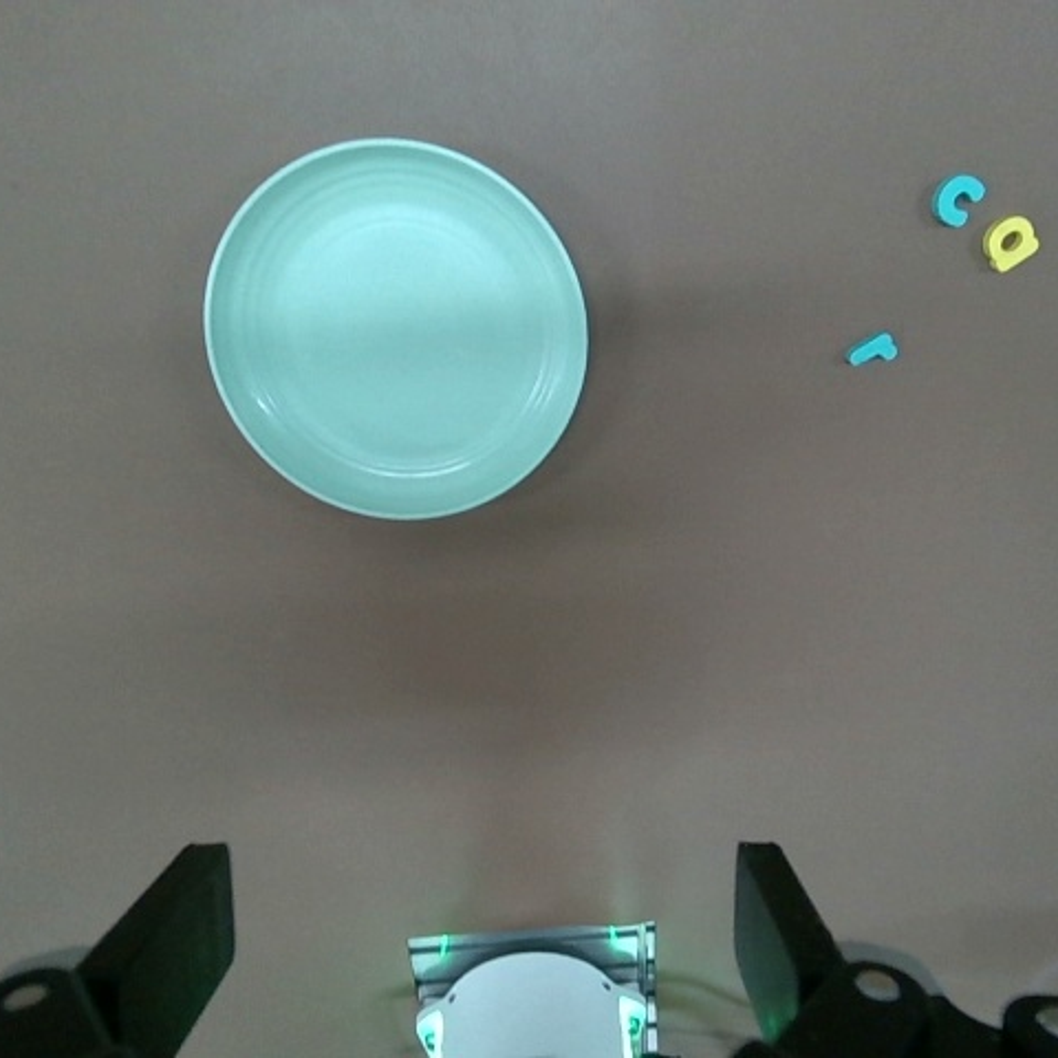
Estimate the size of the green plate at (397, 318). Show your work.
Actual size ≈ 19.6 cm
Edge pixels: (206, 328), (585, 328)
Apparent size = 585 − 206 = 379 px
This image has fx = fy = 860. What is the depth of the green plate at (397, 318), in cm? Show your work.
Distance from the camera = focal length × actual size / apparent size = 860 × 19.6 / 379 = 44.5 cm
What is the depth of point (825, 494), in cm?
52.2
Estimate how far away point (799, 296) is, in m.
0.471
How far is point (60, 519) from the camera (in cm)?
50.5
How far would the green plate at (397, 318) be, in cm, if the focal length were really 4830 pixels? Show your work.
Distance from the camera = focal length × actual size / apparent size = 4830 × 19.6 / 379 = 249.8 cm
